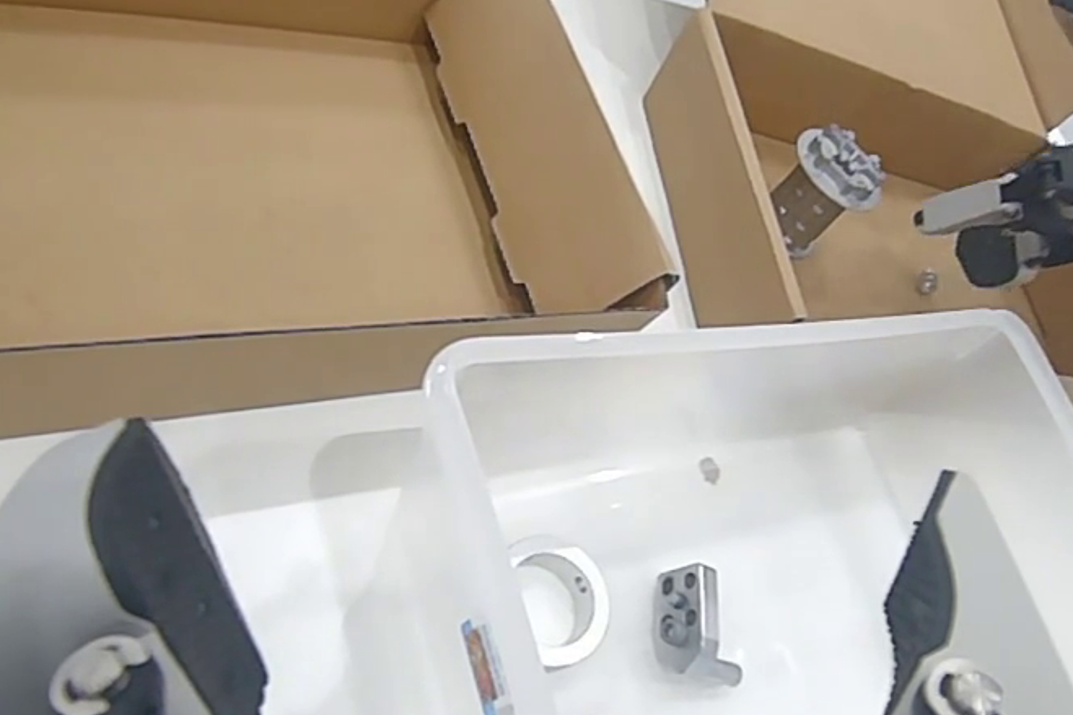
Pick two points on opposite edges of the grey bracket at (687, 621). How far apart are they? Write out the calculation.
Physical size ≈ 4.7 cm
Opposite edges: (674, 569), (703, 683)
Size in the image = √((703 − 674)² + (683 − 569)²) = 118 px
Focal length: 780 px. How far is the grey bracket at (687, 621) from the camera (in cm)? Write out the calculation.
Distance from the camera = focal length × physical size / size in the image = 780 × 4.7 / 118 = 31.1 cm
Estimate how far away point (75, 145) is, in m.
0.312
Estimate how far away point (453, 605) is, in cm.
27.6
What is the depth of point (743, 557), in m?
0.358
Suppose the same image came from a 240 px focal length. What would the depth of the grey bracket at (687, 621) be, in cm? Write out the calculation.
Distance from the camera = focal length × physical size / size in the image = 240 × 4.7 / 118 = 9.6 cm
